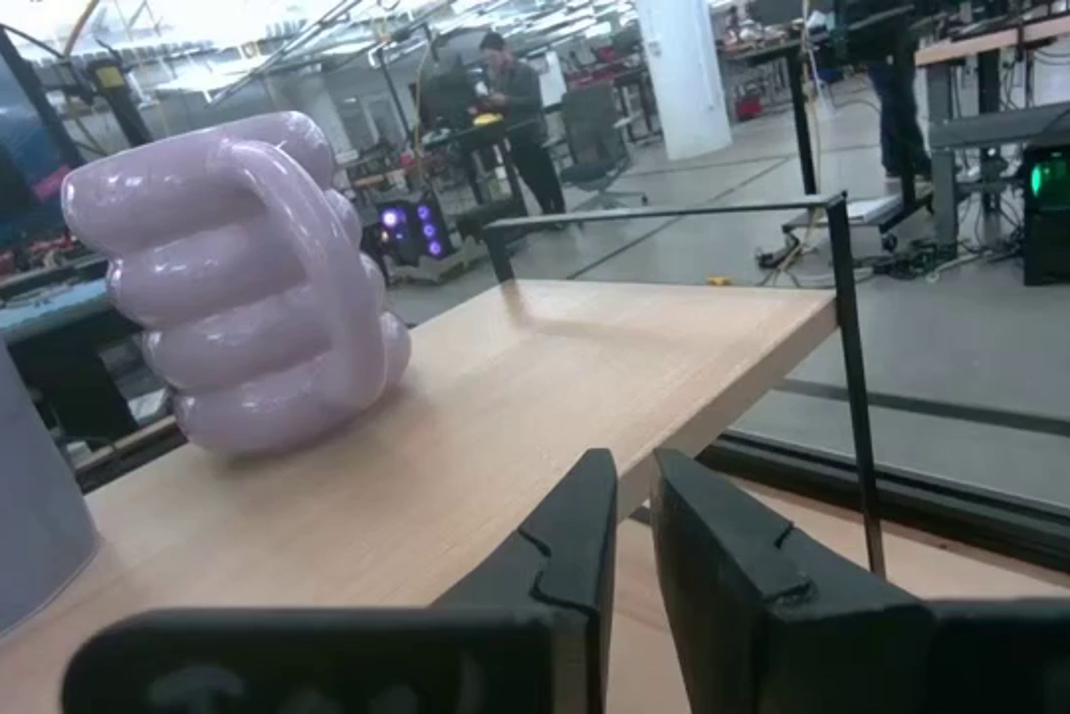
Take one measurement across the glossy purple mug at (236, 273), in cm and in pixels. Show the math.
Actual size ≈ 10.3 cm
Edge pixels: (179, 137), (306, 441)
Size in the image = √((306 − 179)² + (441 − 137)²) = 329 px
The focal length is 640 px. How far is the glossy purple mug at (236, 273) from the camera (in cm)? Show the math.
Distance = focal length × actual size / size in the image = 640 × 10.3 / 329 = 20.0 cm
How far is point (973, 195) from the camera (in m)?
2.604
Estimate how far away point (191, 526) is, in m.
0.202
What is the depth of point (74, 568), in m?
0.188
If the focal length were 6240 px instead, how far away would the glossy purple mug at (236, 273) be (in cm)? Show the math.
Distance = focal length × actual size / size in the image = 6240 × 10.3 / 329 = 195.4 cm
